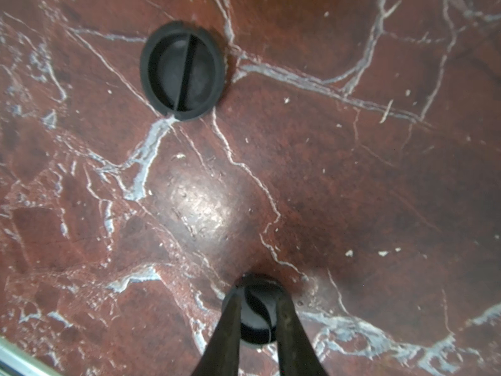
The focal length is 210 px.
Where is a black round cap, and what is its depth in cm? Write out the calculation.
Pixel: (182, 64)
Opposite edges: (140, 57), (223, 85)
Apparent size = sqrt((223 - 140)^2 + (85 - 57)^2) = 88 px
Physical size: about 3.6 cm
Depth = focal length * physical size / apparent size = 210 * 3.6 / 88 = 8.6 cm
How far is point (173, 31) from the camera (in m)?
0.085
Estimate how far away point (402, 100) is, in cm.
8.7
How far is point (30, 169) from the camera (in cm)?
10.8
